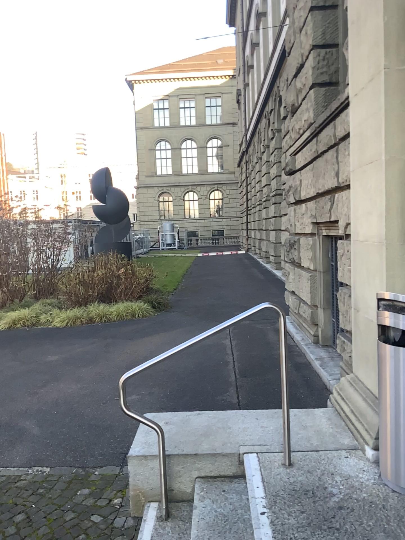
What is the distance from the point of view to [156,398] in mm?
4898

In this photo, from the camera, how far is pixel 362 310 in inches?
118

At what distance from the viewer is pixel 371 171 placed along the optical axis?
282 centimetres

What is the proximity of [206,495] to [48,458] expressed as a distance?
1.67m

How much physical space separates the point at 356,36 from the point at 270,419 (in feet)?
9.08

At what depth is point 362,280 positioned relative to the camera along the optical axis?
301 cm

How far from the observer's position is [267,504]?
230cm

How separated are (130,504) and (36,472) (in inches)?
37.0

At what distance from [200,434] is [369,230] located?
5.76ft

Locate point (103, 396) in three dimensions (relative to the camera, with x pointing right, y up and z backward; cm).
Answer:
(-107, -145, -489)

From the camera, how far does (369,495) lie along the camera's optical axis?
89.5 inches

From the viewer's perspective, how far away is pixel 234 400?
15.2ft

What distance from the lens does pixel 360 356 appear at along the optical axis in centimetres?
304

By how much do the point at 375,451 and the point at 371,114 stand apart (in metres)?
2.04

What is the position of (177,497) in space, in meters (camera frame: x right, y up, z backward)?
(-0.15, -1.45, -2.77)

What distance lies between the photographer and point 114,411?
4.50 m

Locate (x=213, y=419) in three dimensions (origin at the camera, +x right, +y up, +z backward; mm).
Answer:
(82, -1116, -3205)
